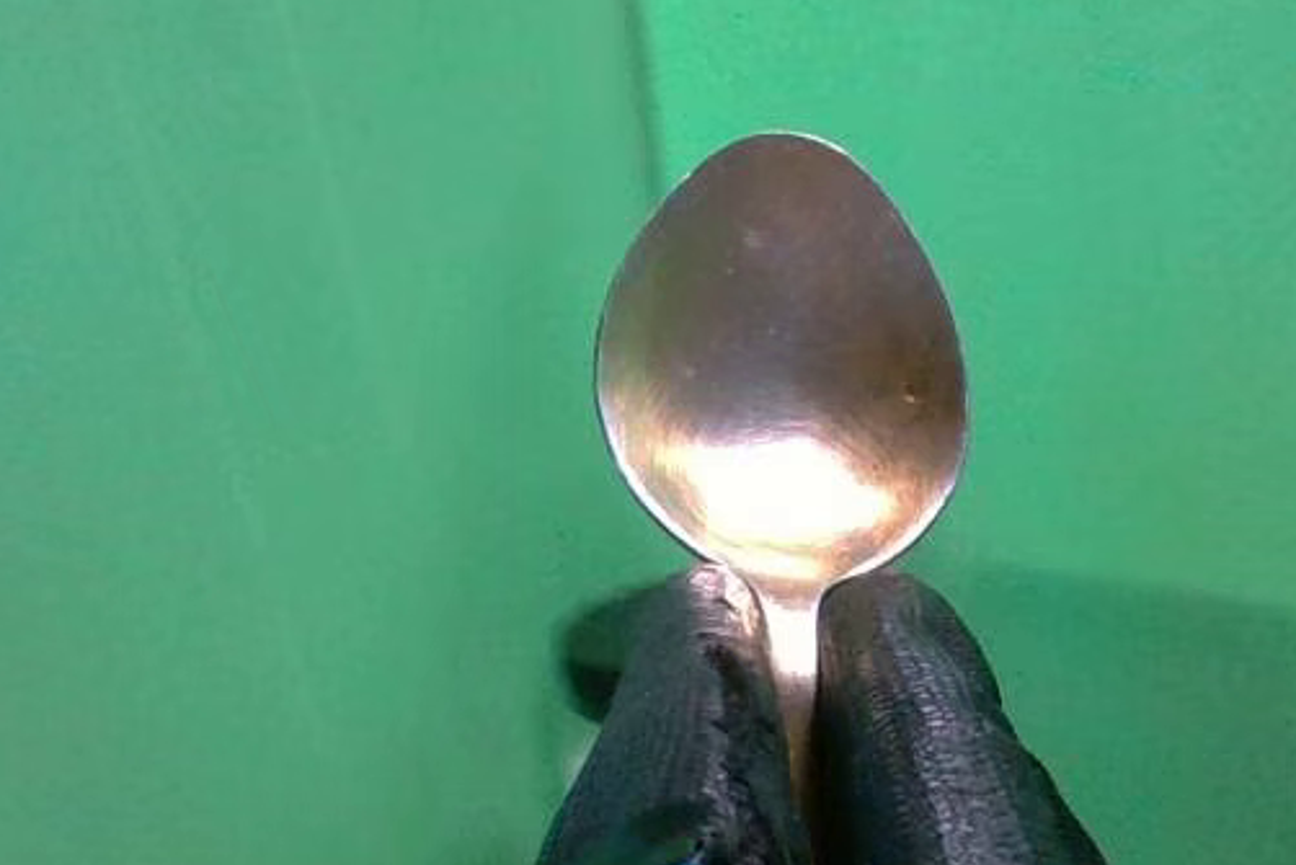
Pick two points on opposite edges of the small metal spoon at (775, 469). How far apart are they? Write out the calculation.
Physical span: about 3.7 cm
Endpoints: (670, 527), (960, 369)
Apparent span = sqrt((960 - 670)^2 + (527 - 369)^2) = 330 px
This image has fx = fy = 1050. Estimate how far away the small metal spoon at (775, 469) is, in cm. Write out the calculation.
Distance from the camera = focal length * physical span / apparent span = 1050 * 3.7 / 330 = 11.8 cm
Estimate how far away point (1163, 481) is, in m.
0.286
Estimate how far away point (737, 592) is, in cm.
9.4
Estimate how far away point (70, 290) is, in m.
0.345
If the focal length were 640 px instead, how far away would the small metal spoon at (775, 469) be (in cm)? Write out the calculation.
Distance from the camera = focal length * physical span / apparent span = 640 * 3.7 / 330 = 7.2 cm
